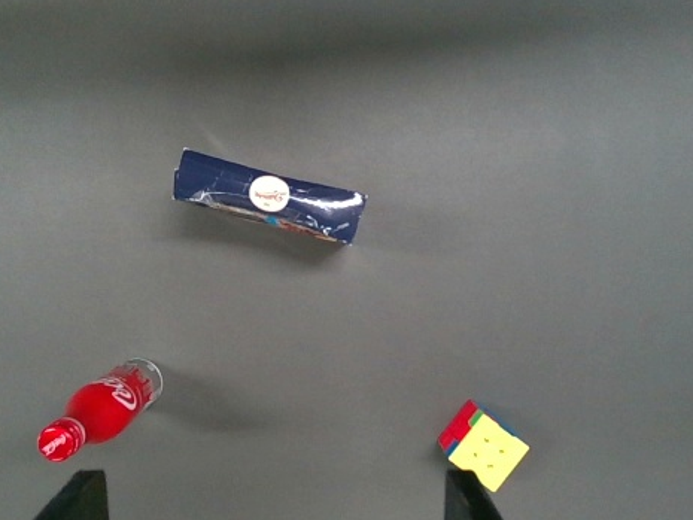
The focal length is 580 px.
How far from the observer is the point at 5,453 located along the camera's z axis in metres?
0.582

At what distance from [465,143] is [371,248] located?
0.465ft

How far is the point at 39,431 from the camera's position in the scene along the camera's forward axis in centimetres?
58.3

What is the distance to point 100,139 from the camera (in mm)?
576

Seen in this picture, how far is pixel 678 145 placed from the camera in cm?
60.7

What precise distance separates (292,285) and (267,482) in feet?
0.695

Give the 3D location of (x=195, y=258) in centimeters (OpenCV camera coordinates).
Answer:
(-15.6, -0.1, 58.5)

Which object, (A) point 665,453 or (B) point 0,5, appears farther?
(A) point 665,453

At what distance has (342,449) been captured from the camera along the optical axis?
59.9 centimetres

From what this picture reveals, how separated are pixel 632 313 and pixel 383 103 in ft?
1.101

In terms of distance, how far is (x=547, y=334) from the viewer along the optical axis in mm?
606

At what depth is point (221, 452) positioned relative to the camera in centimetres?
59.3

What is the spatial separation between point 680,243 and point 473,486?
0.580 meters

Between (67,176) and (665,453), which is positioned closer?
(67,176)

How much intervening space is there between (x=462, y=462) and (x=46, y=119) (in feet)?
1.766

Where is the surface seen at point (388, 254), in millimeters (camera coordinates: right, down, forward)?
(42, -5, 595)

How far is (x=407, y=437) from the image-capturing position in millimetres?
602

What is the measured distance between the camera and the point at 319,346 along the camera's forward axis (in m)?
0.595

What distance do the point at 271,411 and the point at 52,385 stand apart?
0.235 m

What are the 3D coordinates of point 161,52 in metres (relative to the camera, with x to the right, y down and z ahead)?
(-0.188, -0.210, 0.577)
